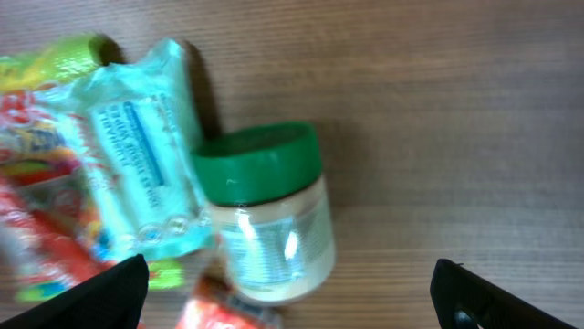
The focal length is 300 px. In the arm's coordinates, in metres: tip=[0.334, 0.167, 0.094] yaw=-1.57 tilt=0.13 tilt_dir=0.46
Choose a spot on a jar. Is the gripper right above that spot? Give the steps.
Jar: pixel (258, 165)
Spot straight below the gripper: (295, 209)
Gap right in the picture: about -0.015 m
Gap up in the picture: about 0.022 m
Picture right, in the arm's axes = (cos(yaw), sin(yaw)) = (cos(-1.57), sin(-1.57)) = (0.001, -1.000)
Picture up, in the arm's axes = (-sin(yaw), cos(yaw)) = (1.000, 0.001)
Move = gap right * picture right + gap up * picture up = -0.015 * (0.001, -1.000) + 0.022 * (1.000, 0.001) = (0.022, 0.015) m
New position = tip + move = (0.334, 0.167) + (0.022, 0.015) = (0.356, 0.182) m
Length of the move = sqrt(0.022^2 + 0.015^2) = 0.027 m
Lined up (within 0.02 m)? 0.027 >= 0.02, so no
